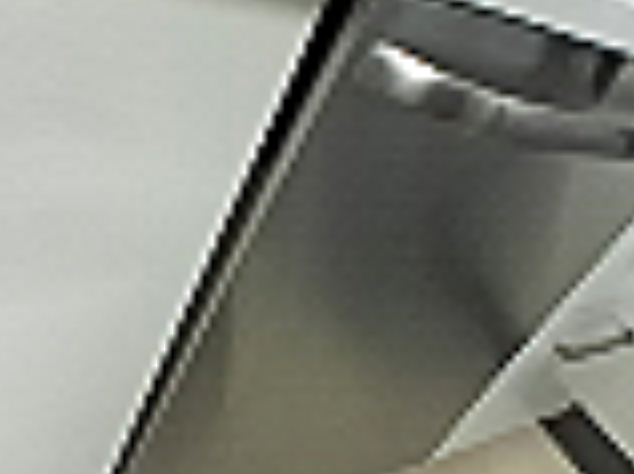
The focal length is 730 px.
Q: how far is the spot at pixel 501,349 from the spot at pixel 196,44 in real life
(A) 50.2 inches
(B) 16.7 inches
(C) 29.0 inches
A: (C) 29.0 inches
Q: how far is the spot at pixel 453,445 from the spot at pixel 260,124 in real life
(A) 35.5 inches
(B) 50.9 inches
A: (A) 35.5 inches
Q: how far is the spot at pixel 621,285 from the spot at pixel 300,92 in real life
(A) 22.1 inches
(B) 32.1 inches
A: (B) 32.1 inches
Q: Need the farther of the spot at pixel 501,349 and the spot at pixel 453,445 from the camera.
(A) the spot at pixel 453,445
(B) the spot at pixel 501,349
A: (A) the spot at pixel 453,445
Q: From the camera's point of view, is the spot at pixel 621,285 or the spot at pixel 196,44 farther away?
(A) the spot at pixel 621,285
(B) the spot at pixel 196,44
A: (A) the spot at pixel 621,285
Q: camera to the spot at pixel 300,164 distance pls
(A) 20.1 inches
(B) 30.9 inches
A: (A) 20.1 inches
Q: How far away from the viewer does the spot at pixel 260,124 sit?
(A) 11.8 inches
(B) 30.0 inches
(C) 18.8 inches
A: (C) 18.8 inches
